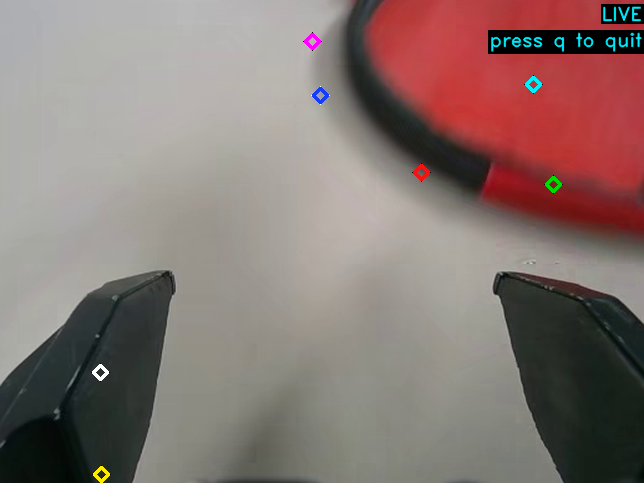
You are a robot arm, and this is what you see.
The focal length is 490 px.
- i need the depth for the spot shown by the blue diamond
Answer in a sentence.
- The range from the camera to the spot shown by the blue diamond is 22.1 cm.
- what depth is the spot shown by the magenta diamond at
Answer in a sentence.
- The depth at the spot shown by the magenta diamond is 24.4 cm.
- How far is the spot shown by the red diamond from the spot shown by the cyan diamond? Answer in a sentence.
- A straight line from the spot shown by the red diamond to the spot shown by the cyan diamond would be 7.3 cm long.
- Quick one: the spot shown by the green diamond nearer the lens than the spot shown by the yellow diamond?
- no
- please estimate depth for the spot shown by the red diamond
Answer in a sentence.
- The camera is separated from the spot shown by the red diamond by 19.6 cm.
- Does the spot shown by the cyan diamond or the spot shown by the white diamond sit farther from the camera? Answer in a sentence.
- When the spot shown by the cyan diamond and the spot shown by the white diamond are compared by camera distance, the farther is the spot shown by the cyan diamond.
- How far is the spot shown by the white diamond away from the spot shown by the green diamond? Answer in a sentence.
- A string stretched from the spot shown by the white diamond to the spot shown by the green diamond would measure 17.0 cm.
